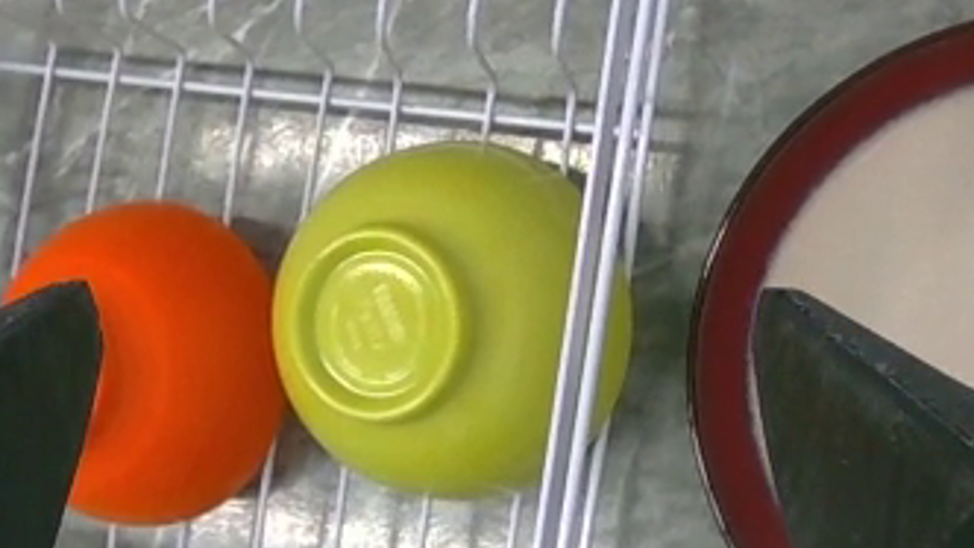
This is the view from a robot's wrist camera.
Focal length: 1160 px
How far away is the orange bowl at x=186, y=411 from the hand's fingertips in cm? Distance is 23.1 cm.
Is the lime green bowl at x=420, y=294 within a radius of 7.3 cm around the gripper fingertips? Reply YES or NO. NO
